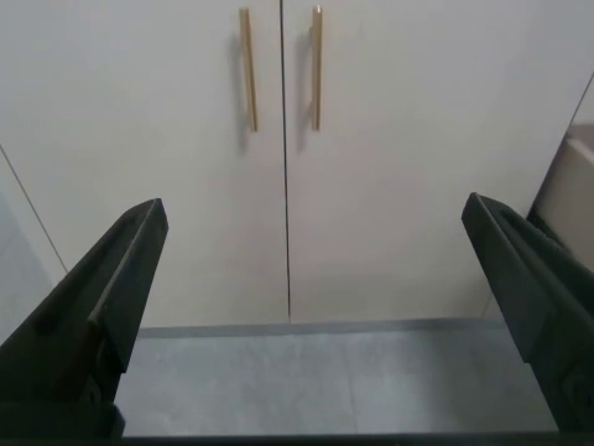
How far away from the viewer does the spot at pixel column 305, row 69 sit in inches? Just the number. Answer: 20.0
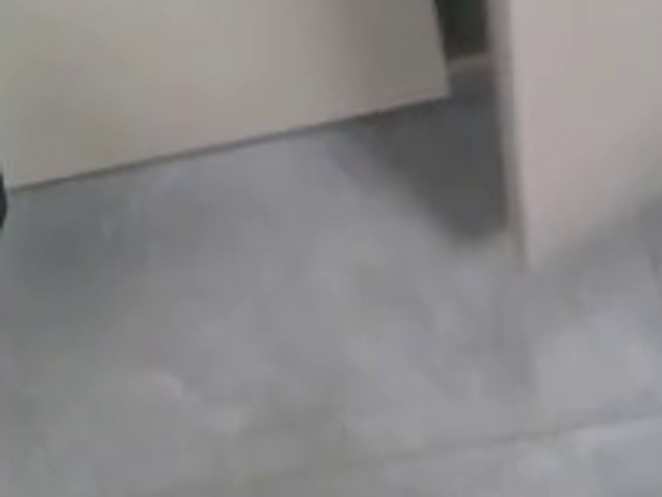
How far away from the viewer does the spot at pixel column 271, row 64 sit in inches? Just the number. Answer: 27.2
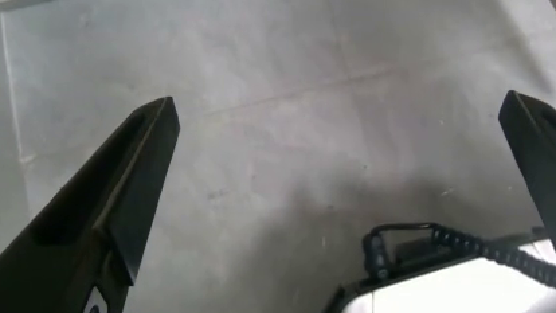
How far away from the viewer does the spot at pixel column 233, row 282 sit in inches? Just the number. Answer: 28.3
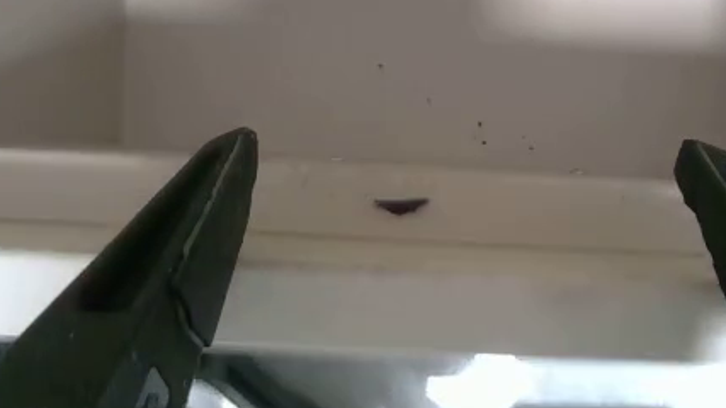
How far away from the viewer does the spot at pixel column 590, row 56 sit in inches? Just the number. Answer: 11.0
